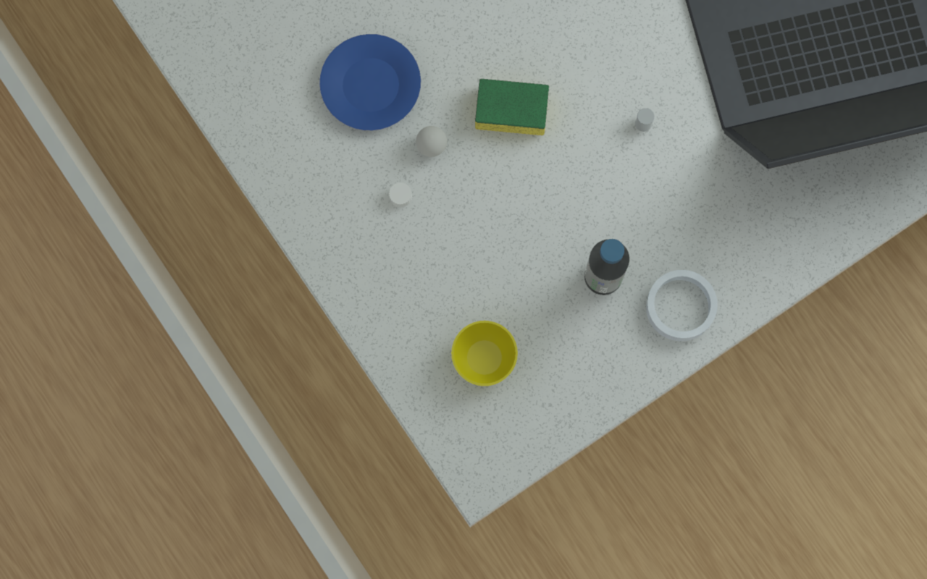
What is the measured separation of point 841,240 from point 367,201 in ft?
2.137

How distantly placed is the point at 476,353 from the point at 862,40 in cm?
69.7

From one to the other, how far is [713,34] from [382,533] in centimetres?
116.7

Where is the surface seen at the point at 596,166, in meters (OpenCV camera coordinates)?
(0.184, -0.171, 2.381)

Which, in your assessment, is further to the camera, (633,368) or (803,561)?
(803,561)

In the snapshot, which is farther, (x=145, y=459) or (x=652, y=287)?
(x=145, y=459)

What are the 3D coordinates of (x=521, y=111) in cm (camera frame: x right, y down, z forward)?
(7.9, -24.3, 235.9)

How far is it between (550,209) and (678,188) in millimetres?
178

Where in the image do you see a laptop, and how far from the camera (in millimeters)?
(814, 73), 2394 millimeters

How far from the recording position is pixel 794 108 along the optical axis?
238.4cm

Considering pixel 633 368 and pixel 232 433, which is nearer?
pixel 633 368

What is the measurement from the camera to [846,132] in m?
2.229

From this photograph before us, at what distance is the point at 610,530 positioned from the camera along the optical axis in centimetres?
310.2

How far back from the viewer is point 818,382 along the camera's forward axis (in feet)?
10.354

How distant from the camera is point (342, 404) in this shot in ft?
10.340

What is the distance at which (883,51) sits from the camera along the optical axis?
7.874 ft

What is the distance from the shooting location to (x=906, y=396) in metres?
3.150

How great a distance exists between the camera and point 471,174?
2380mm
